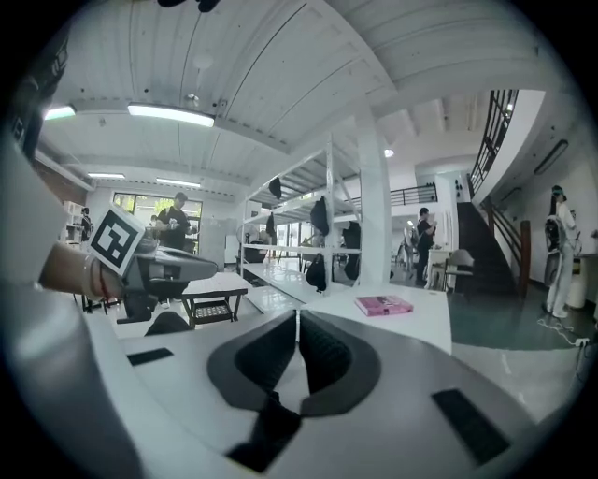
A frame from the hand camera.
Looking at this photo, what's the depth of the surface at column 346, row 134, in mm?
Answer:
about 1657 mm
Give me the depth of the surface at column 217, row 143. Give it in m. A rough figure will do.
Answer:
about 2.09 m
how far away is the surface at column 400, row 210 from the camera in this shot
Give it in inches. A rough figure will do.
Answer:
about 236 in
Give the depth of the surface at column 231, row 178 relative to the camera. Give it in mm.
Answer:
about 3374 mm
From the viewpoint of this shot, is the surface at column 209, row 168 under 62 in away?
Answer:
no
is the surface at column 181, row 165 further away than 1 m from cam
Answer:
yes
